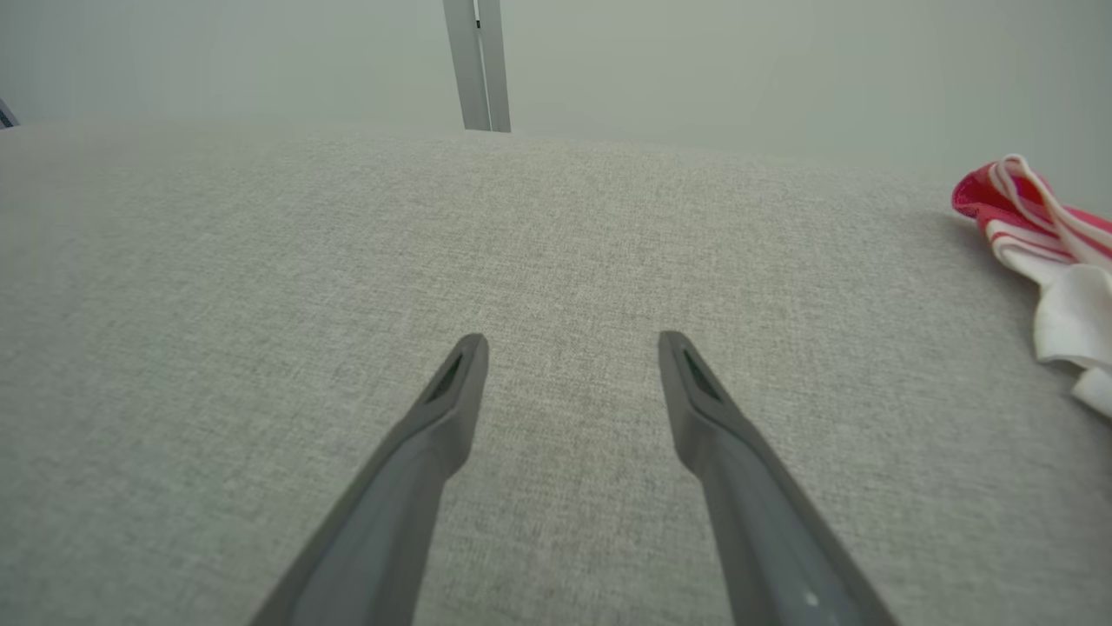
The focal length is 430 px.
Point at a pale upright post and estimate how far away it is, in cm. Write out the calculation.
Pixel: (477, 61)
Endpoints: (453, 68), (504, 63)
Size in the image = √((504 - 453)² + (68 - 63)²) = 51 px
Physical size ≈ 7.4 cm
Depth = focal length × physical size / size in the image = 430 × 7.4 / 51 = 62.4 cm
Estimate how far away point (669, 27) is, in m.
0.503
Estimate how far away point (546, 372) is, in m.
0.132
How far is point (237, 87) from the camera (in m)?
0.682
